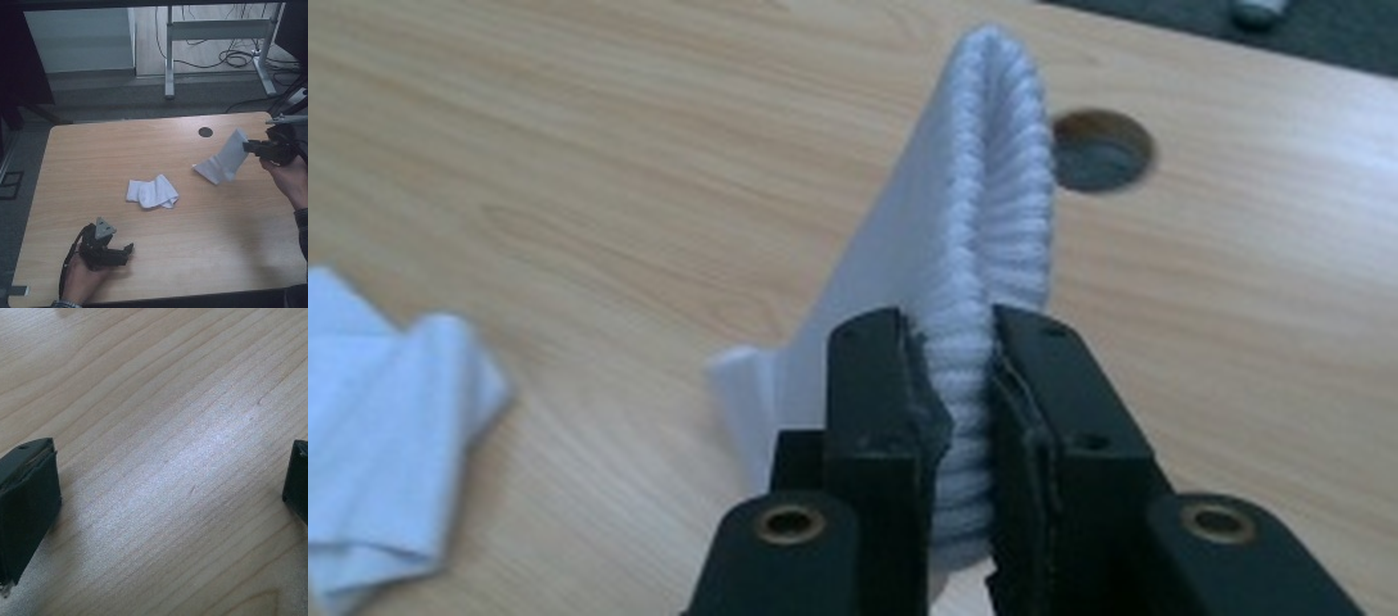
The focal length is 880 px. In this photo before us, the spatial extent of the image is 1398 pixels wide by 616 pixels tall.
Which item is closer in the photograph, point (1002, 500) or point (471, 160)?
point (1002, 500)

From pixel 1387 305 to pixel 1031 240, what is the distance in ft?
0.735

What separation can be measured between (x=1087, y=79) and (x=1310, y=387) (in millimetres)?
165

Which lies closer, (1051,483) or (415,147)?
(1051,483)

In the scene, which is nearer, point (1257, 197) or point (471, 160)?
point (1257, 197)

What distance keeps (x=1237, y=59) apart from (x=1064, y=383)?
0.344 m

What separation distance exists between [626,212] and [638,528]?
142mm

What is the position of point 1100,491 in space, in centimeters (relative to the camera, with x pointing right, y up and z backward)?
(2.2, -1.6, -7.6)

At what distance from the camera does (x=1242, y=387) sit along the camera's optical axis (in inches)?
11.38

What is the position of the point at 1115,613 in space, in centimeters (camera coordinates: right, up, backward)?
(2.4, -2.7, -7.8)

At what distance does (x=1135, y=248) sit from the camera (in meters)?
0.327

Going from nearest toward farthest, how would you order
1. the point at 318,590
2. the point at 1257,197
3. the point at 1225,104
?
the point at 318,590
the point at 1257,197
the point at 1225,104

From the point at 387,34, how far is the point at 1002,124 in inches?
16.72

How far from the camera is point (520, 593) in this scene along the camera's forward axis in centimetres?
27.9

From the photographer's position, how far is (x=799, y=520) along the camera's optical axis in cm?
7.3

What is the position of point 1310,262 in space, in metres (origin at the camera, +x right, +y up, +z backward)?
(0.166, 0.017, -0.315)

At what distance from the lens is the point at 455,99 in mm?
429

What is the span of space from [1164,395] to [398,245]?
31.4 cm

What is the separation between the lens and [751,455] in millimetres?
290

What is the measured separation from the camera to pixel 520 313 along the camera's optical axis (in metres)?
0.346

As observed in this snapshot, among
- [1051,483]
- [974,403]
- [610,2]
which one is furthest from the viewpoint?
[610,2]

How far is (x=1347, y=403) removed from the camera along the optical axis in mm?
281

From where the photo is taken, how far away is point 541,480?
0.990ft
